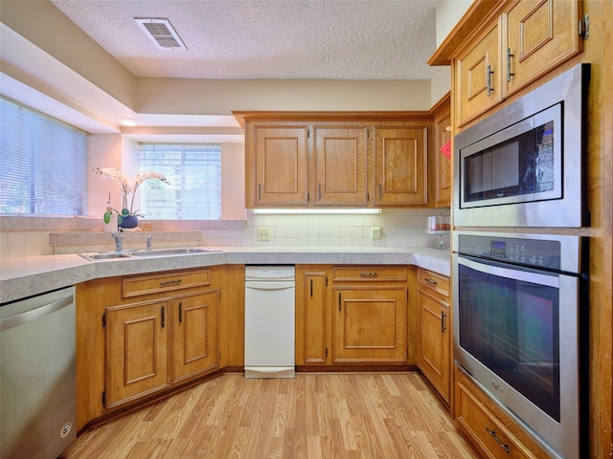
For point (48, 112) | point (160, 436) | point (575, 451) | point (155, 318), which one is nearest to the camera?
point (575, 451)

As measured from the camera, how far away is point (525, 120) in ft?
3.46

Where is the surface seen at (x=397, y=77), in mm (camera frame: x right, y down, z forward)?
(777, -1303, 2557)

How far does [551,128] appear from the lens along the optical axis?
0.94 meters

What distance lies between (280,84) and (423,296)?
2092 millimetres

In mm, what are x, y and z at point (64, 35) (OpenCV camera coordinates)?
(-1434, -1150, 1767)

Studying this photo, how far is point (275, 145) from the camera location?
8.39ft

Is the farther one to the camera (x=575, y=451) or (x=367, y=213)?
(x=367, y=213)

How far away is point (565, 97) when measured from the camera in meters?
0.89

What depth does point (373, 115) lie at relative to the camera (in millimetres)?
2533

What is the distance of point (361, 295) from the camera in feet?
7.41

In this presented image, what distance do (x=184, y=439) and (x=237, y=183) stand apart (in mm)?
2138

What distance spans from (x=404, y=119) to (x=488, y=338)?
191 centimetres

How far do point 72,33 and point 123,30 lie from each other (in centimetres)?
28

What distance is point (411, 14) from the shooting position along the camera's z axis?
180 centimetres

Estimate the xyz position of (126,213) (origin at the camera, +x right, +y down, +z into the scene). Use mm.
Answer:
(-1435, -126, 2381)

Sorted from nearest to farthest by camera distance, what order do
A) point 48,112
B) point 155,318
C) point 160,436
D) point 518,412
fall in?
point 518,412
point 160,436
point 155,318
point 48,112

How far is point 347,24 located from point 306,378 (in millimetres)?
2446

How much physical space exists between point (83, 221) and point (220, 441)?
6.70 ft

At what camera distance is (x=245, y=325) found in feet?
7.38

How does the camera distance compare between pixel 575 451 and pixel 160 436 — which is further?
pixel 160 436

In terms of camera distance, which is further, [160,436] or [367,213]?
[367,213]

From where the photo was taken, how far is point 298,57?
7.43 ft
